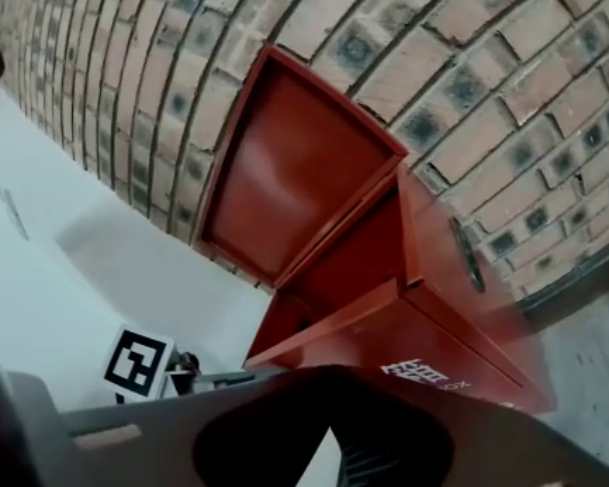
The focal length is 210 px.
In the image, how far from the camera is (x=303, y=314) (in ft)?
1.40

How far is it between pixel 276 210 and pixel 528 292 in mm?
546

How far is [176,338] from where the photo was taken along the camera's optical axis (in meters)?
0.38

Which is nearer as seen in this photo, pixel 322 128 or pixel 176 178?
pixel 322 128

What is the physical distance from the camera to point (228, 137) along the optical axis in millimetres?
266

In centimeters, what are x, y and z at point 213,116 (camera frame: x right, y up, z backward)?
(-13.7, 18.7, -28.4)

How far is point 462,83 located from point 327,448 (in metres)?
0.86

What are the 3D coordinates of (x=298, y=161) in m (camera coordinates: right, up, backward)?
(-0.009, 0.109, -0.274)

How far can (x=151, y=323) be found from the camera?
0.38 metres

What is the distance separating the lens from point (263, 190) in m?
0.32

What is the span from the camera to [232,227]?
39.2 cm

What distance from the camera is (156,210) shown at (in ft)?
1.42

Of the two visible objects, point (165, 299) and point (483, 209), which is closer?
point (483, 209)

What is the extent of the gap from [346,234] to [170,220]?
384 millimetres

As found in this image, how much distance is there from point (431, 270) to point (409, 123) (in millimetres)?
218

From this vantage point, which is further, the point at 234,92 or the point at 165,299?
the point at 165,299

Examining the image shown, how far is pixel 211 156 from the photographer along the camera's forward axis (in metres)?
0.33

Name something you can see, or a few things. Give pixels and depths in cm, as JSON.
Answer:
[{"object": "box", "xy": [407, 331], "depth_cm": 11.3}]
